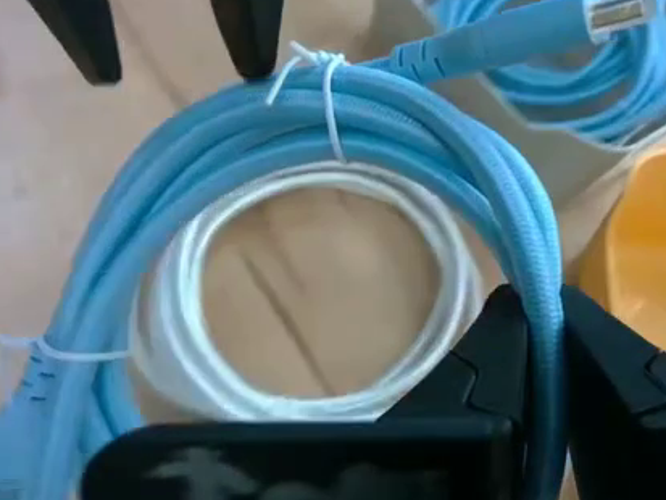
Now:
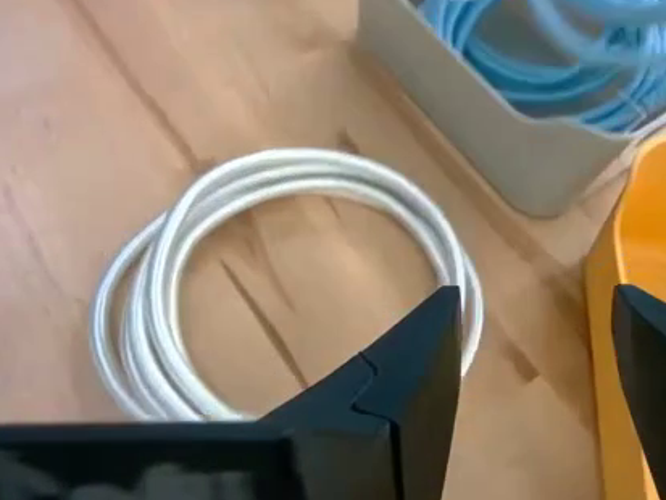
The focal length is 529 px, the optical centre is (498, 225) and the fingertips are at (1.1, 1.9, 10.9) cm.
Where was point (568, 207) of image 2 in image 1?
[566, 206]
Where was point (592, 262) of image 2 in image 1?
[586, 261]
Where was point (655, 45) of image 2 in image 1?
[657, 57]
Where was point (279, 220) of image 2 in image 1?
[291, 207]
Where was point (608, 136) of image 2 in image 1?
[605, 147]
